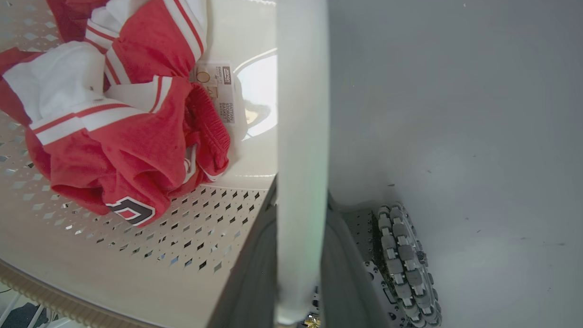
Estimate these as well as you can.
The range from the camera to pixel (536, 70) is 33.0 centimeters.
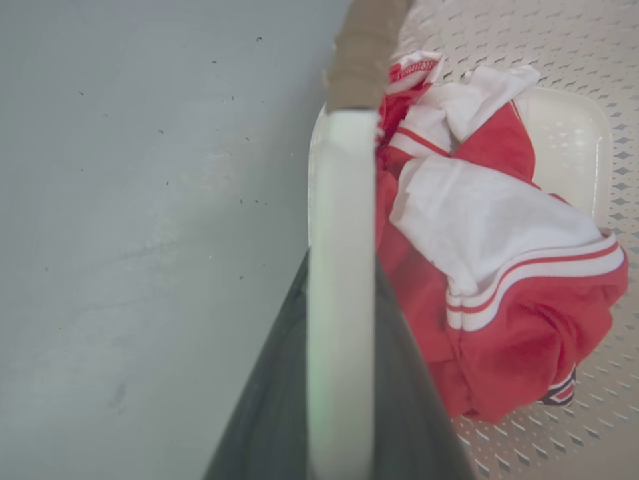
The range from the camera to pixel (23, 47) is 19.0 centimeters.
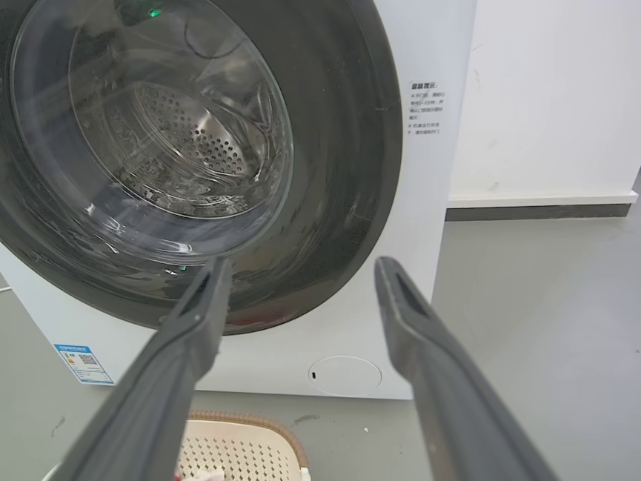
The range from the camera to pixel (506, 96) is 88.7 centimeters.
